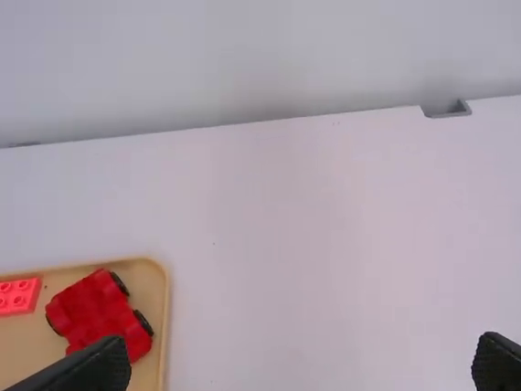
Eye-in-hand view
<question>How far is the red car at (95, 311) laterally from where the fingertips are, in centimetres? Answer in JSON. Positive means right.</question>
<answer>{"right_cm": -17.3}</answer>
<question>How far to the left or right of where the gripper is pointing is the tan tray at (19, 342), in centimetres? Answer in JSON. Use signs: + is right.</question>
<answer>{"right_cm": -24.6}</answer>
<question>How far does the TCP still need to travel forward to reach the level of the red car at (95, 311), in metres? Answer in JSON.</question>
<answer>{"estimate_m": 0.164}</answer>
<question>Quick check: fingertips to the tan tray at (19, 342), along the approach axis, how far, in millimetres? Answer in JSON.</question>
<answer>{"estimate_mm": 162}</answer>
